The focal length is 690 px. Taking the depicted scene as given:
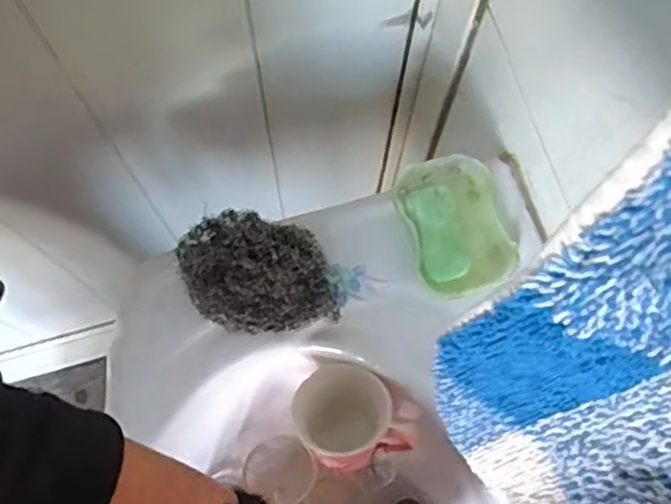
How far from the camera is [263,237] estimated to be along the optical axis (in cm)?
49.5

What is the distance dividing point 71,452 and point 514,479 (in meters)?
0.24

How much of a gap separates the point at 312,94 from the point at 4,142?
0.932 ft

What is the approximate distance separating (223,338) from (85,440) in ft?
0.53

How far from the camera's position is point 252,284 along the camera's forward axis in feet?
1.59

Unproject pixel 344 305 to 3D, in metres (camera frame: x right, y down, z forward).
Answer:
(0.006, 0.040, 0.512)

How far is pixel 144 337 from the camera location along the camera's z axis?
51.3cm

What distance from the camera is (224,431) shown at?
528mm

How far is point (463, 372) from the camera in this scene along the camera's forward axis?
193mm

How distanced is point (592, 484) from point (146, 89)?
489 millimetres

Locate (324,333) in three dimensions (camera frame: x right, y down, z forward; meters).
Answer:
(-0.008, 0.060, 0.508)

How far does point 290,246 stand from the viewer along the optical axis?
0.50 m

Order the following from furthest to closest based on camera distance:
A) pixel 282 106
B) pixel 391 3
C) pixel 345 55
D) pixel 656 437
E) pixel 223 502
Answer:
pixel 282 106
pixel 345 55
pixel 391 3
pixel 223 502
pixel 656 437

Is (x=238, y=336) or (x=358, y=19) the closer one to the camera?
(x=238, y=336)

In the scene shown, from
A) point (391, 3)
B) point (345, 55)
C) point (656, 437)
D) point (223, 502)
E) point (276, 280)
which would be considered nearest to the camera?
point (656, 437)

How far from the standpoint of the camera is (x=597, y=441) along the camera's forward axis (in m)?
0.18

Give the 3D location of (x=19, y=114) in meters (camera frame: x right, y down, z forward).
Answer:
(-0.251, -0.109, 0.547)

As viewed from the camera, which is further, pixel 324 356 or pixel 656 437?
pixel 324 356

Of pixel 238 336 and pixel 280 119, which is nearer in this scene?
pixel 238 336

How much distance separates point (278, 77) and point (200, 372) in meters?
0.29

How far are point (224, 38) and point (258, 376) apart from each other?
0.26 meters

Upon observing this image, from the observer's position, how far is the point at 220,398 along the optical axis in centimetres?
51.1

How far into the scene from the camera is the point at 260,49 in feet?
1.90
